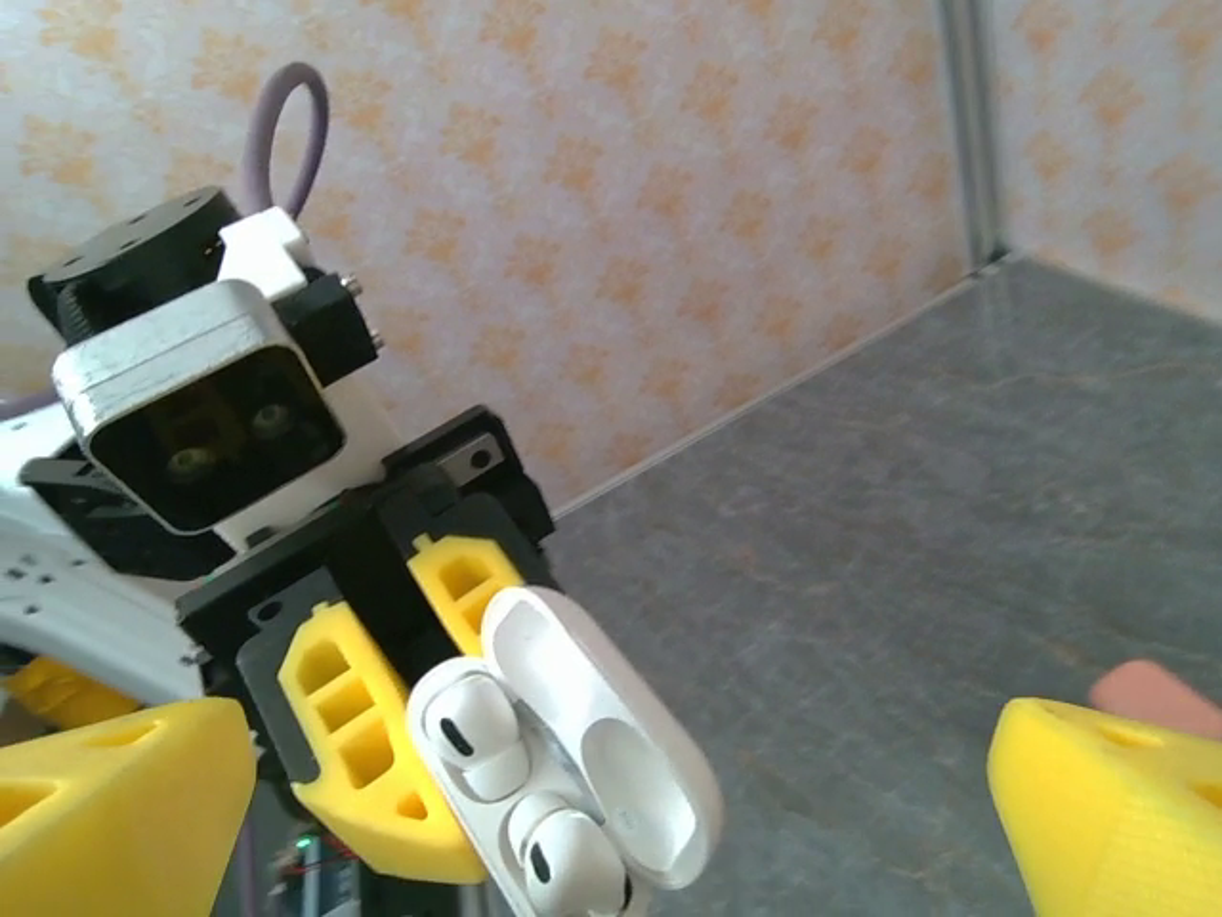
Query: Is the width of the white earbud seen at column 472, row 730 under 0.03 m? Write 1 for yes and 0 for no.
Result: 1
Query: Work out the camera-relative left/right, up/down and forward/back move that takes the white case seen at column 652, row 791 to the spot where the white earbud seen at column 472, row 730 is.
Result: left by 0.032 m, then up by 0.008 m, then forward by 0.007 m
